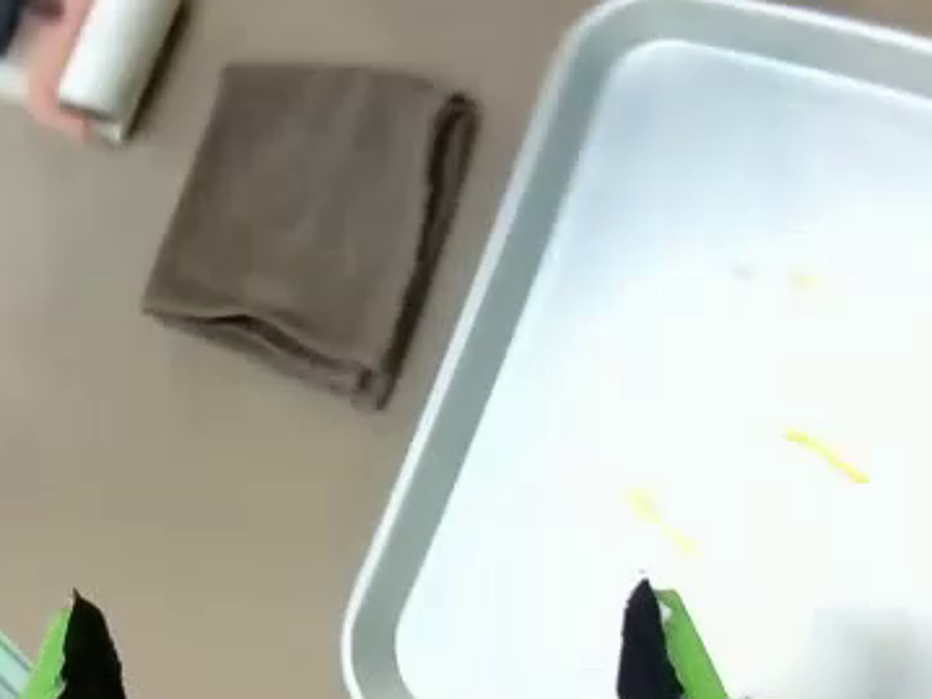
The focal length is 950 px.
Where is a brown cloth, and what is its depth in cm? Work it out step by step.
Position in the image: (315, 211)
Opposite edges: (261, 357), (365, 71)
Size in pixels = sqrt((365 - 261)**2 + (357 - 71)**2) = 304 px
Real size ~ 16.1 cm
Distance = focal length * real size / size in pixels = 950 * 16.1 / 304 = 50.3 cm
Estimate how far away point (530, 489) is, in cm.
40.7
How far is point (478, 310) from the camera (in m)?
0.410
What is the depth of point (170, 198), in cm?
56.7
